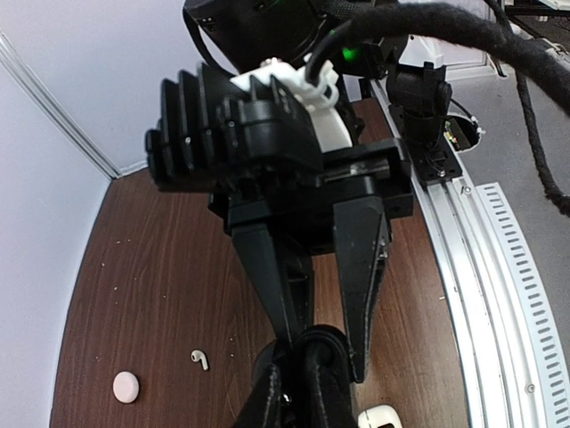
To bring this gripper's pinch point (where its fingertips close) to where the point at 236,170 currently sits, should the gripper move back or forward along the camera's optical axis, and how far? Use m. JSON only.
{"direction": "back", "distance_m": 0.028}

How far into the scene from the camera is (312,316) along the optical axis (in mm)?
162

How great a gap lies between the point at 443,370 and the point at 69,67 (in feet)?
2.88

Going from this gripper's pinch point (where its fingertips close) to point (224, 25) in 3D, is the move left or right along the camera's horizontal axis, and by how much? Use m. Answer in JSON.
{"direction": "left", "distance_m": 0.033}

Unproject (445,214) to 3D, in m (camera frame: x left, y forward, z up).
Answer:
(-0.208, 0.371, 0.012)

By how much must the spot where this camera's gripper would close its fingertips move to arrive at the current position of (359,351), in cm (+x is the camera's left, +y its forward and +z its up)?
(-2.6, 2.1, 0.0)

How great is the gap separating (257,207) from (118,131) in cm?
71.9

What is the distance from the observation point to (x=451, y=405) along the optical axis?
0.25m

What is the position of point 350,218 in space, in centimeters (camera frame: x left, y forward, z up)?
(-2.3, 11.9, 0.2)

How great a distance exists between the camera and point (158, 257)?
1.628 ft

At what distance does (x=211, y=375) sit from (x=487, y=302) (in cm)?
35.7

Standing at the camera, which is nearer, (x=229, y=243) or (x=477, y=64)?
(x=229, y=243)

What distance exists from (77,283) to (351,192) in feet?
2.19

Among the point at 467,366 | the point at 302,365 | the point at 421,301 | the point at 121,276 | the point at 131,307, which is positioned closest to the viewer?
the point at 302,365

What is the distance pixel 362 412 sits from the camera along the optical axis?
266mm

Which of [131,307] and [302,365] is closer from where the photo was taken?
[302,365]

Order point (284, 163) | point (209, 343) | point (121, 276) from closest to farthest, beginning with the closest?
1. point (284, 163)
2. point (209, 343)
3. point (121, 276)

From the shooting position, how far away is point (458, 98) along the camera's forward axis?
47.9 cm

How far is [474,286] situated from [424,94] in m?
0.25

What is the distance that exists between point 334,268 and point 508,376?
0.842ft

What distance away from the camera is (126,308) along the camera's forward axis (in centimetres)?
45.6

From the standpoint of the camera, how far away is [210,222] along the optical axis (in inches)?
19.68

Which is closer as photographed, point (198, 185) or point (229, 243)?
point (198, 185)

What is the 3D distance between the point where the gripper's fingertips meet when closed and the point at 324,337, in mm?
25

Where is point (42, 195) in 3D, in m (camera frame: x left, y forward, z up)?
(0.575, 0.521, 0.062)

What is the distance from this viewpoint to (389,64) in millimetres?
196

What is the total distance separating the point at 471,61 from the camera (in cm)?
52.3
